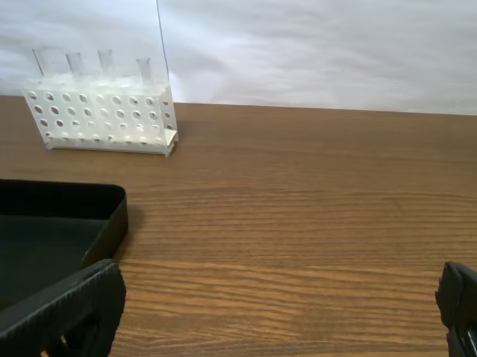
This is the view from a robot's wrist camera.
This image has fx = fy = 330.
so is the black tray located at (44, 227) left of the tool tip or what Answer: yes
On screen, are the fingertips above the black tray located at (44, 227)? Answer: no
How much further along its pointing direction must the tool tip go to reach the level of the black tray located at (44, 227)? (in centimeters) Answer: 16.2 centimeters
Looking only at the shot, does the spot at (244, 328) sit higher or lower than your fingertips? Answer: lower
